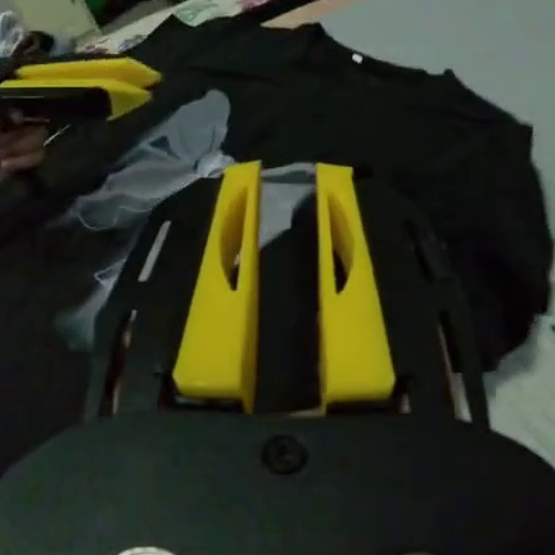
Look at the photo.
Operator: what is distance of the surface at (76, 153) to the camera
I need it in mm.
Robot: Approximately 645 millimeters
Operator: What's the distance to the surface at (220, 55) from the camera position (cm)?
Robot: Approximately 73.3 centimeters
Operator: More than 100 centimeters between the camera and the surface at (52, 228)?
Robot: No
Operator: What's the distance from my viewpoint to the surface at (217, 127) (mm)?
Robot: Approximately 611 millimeters
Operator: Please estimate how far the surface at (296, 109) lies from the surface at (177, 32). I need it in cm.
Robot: Approximately 58.0 centimeters
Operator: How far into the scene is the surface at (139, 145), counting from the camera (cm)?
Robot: Approximately 63.9 centimeters
